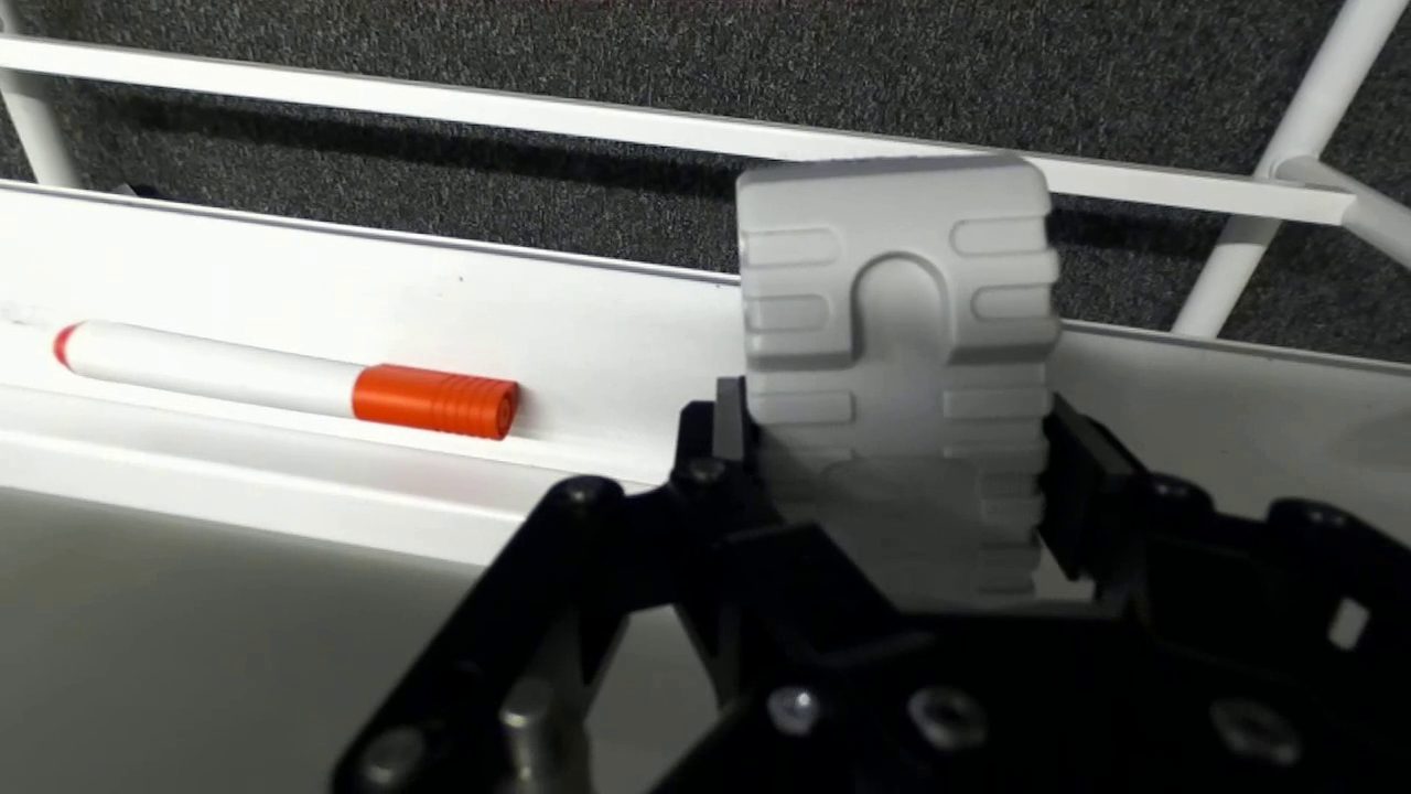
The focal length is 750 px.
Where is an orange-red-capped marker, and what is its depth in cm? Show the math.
Location: (110, 351)
Endpoints: (55, 344), (515, 412)
Size in pixels = sqrt((515 - 55)^2 + (412 - 344)^2) = 465 px
Physical size ≈ 13.7 cm
Depth = focal length * physical size / size in pixels = 750 * 13.7 / 465 = 22.1 cm
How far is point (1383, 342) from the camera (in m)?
0.848
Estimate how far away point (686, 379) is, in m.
0.214
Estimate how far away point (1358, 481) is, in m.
0.197
